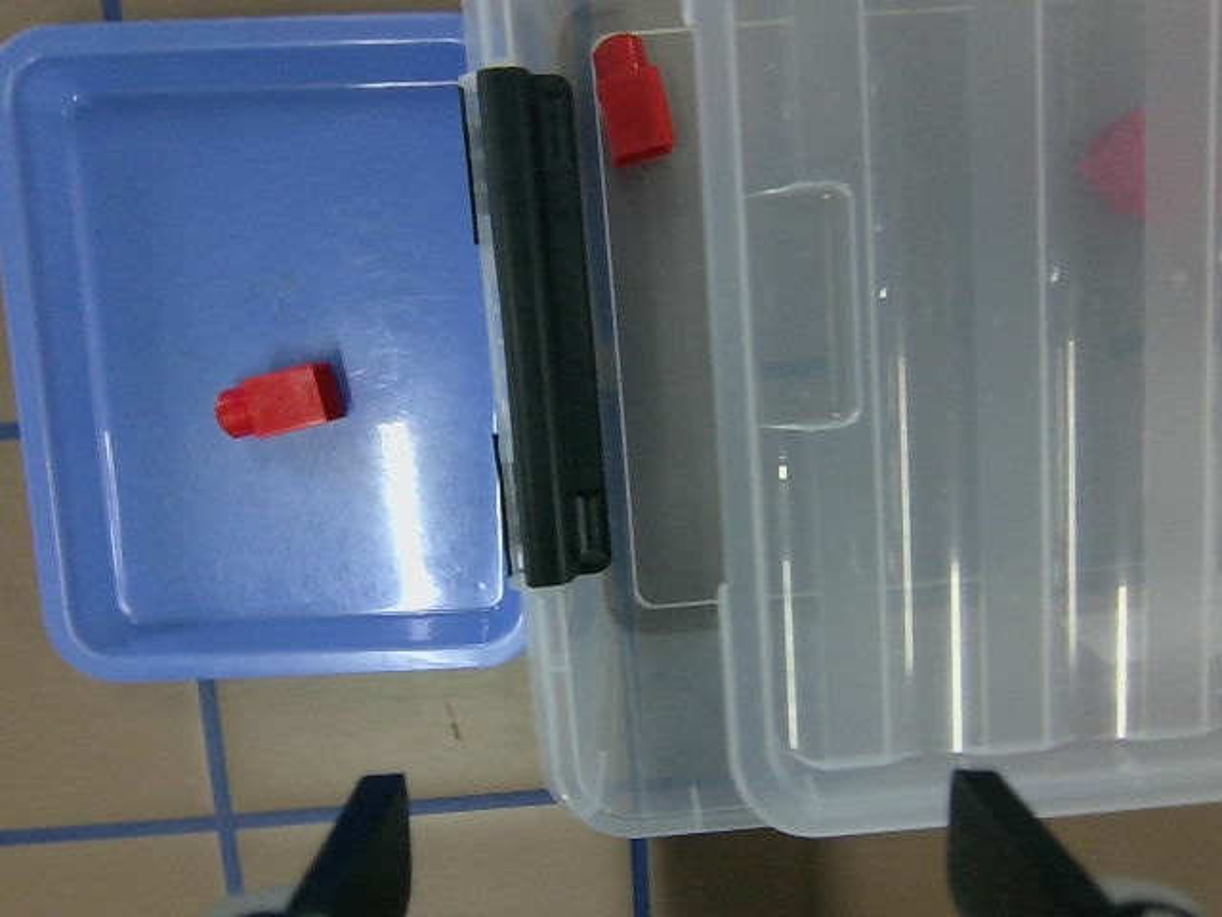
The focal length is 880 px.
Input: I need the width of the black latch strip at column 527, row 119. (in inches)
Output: 1.2 inches
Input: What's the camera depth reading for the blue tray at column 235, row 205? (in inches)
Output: 18.2 inches
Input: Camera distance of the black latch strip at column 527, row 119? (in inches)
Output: 11.7 inches
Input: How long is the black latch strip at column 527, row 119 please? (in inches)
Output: 6.9 inches
